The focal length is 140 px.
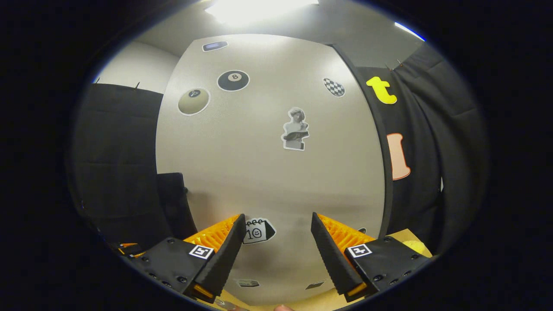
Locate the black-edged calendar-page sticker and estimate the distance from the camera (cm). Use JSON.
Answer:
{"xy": [259, 230], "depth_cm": 14.3}

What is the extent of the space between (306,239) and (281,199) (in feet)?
0.251

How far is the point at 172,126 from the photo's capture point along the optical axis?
0.421 feet

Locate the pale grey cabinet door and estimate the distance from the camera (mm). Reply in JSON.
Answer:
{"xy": [268, 172], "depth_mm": 155}

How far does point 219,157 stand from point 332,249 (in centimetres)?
14.5

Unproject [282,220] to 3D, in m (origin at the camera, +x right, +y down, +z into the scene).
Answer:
(0.006, 0.083, 0.151)

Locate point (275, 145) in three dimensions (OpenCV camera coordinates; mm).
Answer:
(-2, -17, 161)

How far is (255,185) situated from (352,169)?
14.0 cm

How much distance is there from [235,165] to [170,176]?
0.073 m

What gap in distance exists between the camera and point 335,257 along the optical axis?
0.211ft

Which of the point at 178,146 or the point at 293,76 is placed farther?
the point at 293,76

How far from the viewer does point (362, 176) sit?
18.4 cm

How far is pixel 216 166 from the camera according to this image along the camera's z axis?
0.461ft

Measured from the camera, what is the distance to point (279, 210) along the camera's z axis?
0.152m

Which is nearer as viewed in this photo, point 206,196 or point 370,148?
point 206,196

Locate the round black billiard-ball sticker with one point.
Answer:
(233, 80)

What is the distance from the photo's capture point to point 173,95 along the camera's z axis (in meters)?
0.129

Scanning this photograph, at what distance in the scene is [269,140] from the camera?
160mm

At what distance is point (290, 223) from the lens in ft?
0.502
